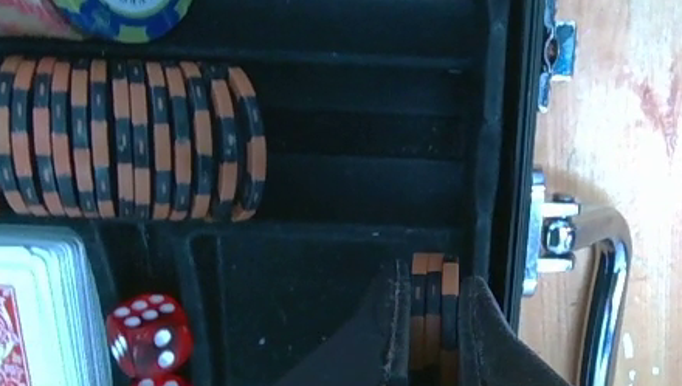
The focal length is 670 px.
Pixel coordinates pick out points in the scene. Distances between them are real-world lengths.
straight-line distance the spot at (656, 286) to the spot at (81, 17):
17 cm
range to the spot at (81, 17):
16 cm
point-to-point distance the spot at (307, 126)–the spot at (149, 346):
8 cm
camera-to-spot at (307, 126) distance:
19 cm
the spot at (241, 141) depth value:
16 cm
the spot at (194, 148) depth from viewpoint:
16 cm
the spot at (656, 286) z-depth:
20 cm
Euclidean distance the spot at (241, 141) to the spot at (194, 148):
1 cm
